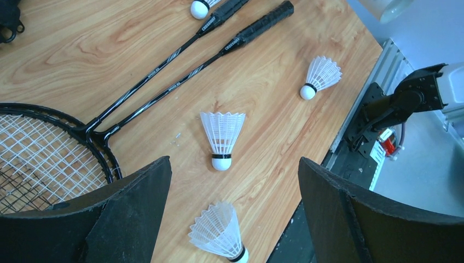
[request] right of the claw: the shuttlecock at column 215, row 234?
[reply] No.
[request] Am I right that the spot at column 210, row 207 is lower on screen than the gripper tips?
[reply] Yes.
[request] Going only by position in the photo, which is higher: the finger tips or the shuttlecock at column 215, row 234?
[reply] The finger tips.
